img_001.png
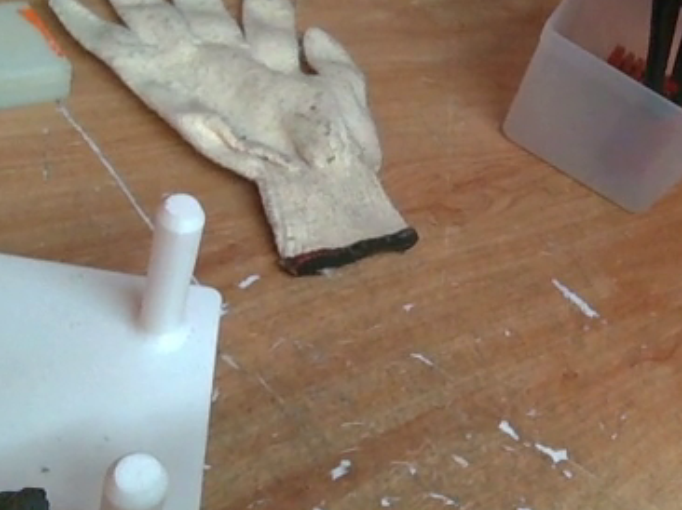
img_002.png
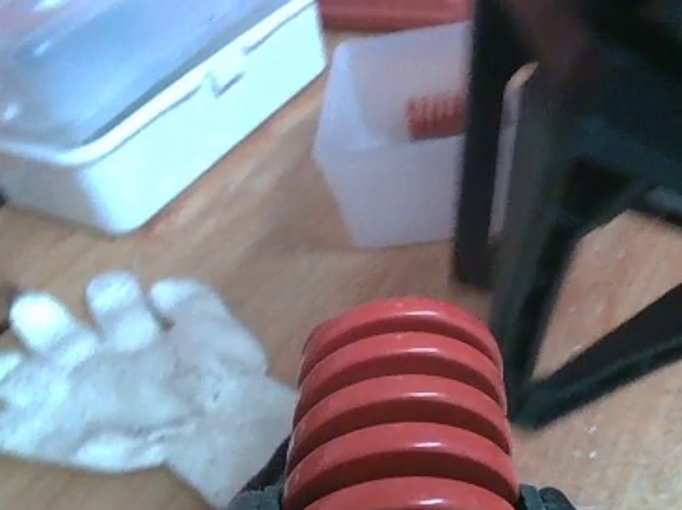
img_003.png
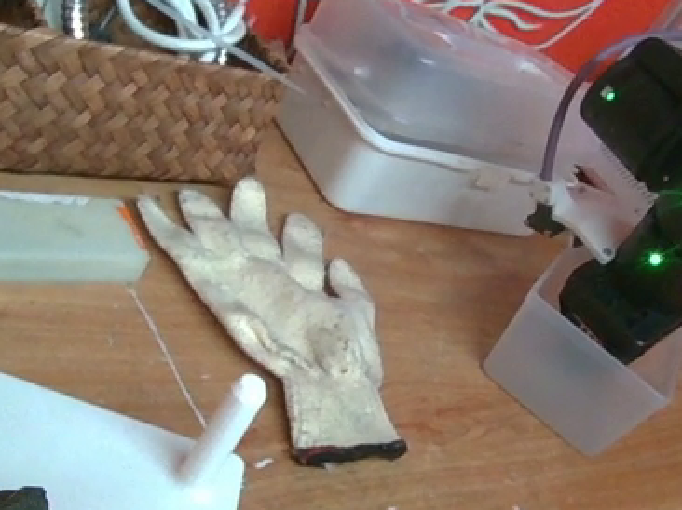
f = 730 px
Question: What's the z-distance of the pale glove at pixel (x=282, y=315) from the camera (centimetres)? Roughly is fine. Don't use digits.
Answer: forty-one centimetres

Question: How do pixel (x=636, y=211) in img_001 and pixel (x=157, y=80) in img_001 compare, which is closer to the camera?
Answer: pixel (x=157, y=80) in img_001

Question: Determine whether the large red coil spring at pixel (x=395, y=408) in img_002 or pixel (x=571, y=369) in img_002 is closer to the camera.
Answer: the large red coil spring at pixel (x=395, y=408) in img_002

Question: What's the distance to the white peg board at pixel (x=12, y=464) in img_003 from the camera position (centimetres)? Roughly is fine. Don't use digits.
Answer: twenty-seven centimetres

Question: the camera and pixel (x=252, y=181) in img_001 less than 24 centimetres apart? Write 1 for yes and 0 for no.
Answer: 0

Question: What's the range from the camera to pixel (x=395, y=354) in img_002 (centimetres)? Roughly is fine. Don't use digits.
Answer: nine centimetres

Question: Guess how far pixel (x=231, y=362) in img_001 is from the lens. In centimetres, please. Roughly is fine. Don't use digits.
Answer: twenty-seven centimetres

